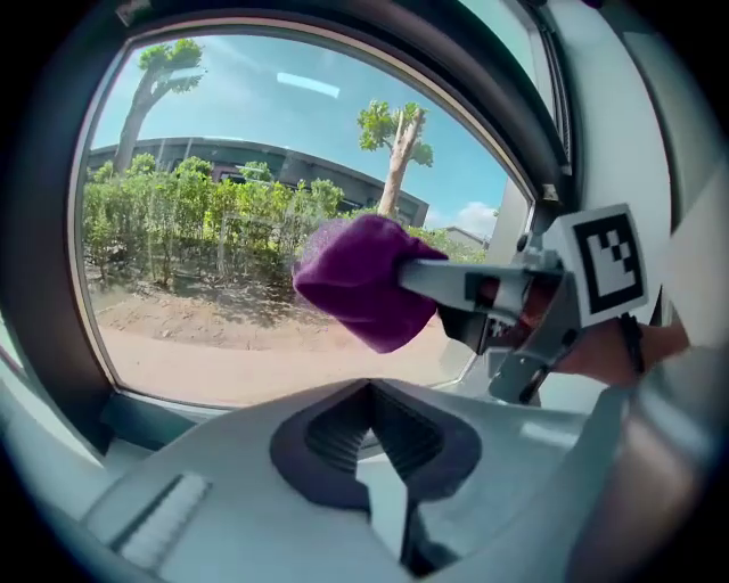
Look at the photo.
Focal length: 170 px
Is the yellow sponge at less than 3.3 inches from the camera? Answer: I don't see the yellow sponge anywhere in the frame.
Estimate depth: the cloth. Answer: 5.1 inches
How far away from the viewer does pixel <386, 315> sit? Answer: 5.6 inches
